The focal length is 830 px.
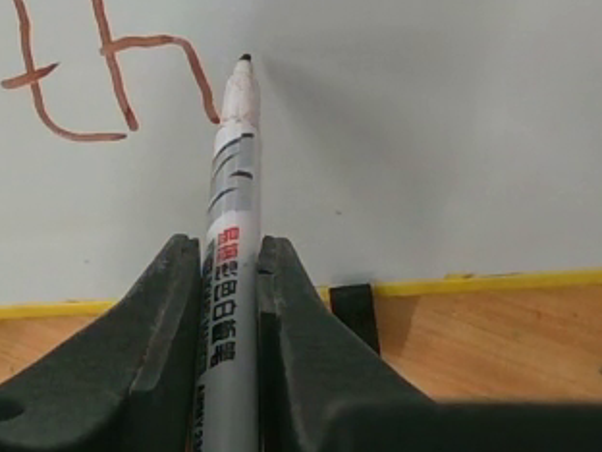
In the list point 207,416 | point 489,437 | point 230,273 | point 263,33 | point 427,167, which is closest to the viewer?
point 489,437

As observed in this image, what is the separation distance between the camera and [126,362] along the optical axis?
0.091m

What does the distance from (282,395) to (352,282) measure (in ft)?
0.572

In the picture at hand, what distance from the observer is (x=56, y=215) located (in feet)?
0.796

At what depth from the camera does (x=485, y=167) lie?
0.225 meters

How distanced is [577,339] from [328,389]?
0.213 meters

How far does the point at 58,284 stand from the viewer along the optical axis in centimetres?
26.2

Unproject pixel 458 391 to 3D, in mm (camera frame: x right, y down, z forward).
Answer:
(51, 53, 279)

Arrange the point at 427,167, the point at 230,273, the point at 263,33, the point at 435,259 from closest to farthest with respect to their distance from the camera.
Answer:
the point at 230,273 < the point at 263,33 < the point at 427,167 < the point at 435,259

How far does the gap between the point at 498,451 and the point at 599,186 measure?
20.7 cm

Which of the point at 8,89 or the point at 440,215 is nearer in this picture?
the point at 8,89

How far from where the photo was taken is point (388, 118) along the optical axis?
216mm

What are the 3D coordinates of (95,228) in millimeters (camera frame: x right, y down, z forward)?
(-61, 1, 246)

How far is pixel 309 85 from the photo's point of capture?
8.27 inches

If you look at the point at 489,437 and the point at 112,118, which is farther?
the point at 112,118

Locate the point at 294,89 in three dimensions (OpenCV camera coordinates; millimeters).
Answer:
(-2, -35, 211)

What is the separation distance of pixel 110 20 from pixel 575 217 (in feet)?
0.450

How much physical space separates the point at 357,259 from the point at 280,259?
119mm

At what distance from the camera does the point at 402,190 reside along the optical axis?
0.761ft

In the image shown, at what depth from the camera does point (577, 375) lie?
10.85 inches

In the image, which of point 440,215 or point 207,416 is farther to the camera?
point 440,215

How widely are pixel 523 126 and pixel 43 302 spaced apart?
0.520 feet

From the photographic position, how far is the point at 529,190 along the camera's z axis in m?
0.230
